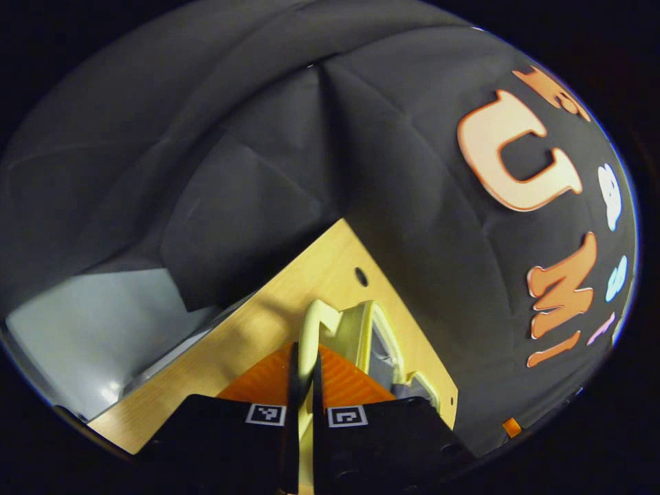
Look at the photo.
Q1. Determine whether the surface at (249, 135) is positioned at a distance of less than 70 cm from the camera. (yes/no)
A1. yes

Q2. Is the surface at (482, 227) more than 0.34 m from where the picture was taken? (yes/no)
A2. yes

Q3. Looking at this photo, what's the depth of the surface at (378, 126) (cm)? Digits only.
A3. 48.9

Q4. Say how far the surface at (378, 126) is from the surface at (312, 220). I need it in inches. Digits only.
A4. 15.4

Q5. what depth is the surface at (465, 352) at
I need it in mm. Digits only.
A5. 671

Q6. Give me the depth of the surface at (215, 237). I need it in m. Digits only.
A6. 0.727

